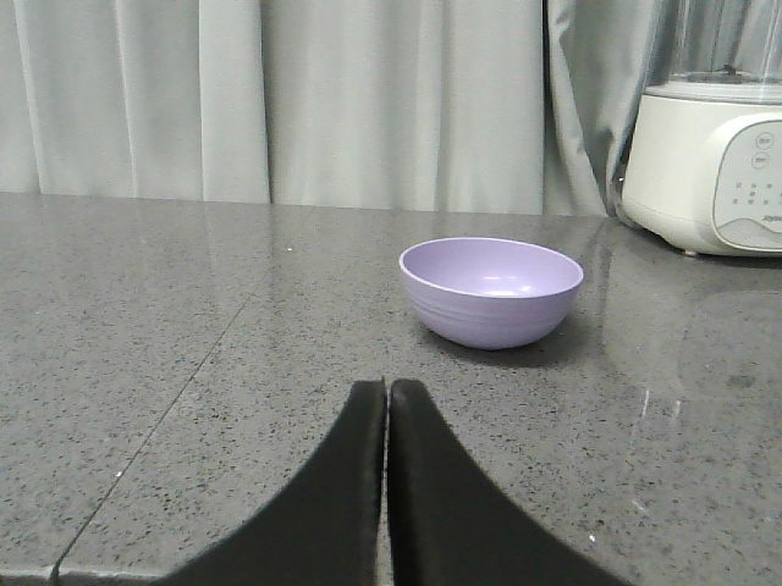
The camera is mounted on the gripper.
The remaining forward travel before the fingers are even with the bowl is 369 millimeters.
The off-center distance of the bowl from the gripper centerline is 95 millimeters to the right.
